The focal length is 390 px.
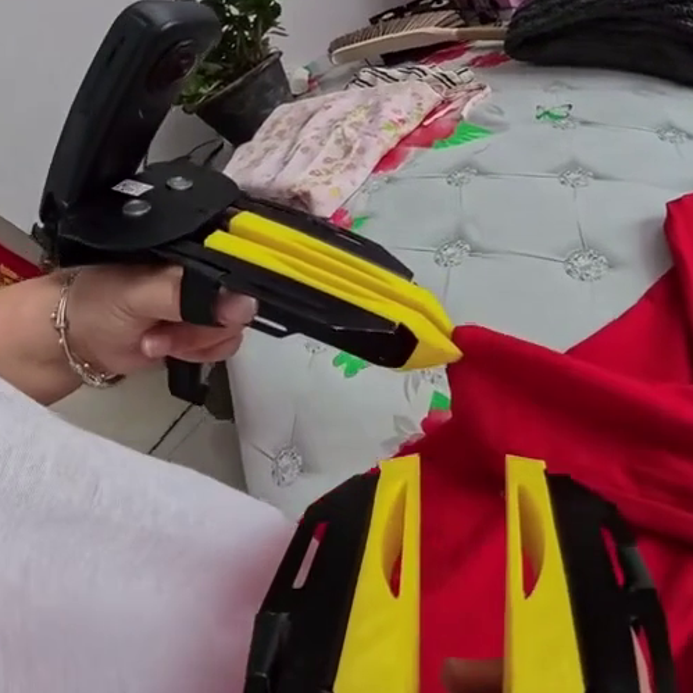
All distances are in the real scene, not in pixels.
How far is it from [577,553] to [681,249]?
0.776ft

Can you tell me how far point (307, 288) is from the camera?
0.489ft

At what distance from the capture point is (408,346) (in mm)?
154

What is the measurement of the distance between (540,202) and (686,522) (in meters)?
0.277

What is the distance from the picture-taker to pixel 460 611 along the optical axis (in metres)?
0.162

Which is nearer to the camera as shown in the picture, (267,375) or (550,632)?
(550,632)

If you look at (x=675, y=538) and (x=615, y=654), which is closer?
(x=615, y=654)

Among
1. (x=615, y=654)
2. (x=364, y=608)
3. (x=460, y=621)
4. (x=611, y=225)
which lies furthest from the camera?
(x=611, y=225)

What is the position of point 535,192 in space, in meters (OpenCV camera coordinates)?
(0.155, -0.146, 0.317)

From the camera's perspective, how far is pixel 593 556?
62mm

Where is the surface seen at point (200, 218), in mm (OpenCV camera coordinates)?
(-59, -53, 158)

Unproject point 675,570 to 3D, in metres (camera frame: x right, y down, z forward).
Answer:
(0.151, 0.094, 0.114)

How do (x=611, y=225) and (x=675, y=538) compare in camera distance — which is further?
(x=611, y=225)

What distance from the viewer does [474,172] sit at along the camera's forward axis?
375 millimetres

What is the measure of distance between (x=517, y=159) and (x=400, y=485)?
1.236ft

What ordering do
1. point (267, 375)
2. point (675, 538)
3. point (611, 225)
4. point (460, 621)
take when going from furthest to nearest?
point (267, 375), point (611, 225), point (460, 621), point (675, 538)

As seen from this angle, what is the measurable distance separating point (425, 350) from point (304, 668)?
0.401 ft

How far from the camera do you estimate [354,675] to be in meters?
0.050

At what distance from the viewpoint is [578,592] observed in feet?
0.180

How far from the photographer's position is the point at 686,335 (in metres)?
0.171

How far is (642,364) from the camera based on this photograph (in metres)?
0.180

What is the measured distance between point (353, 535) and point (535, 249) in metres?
0.270

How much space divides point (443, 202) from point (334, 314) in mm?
275
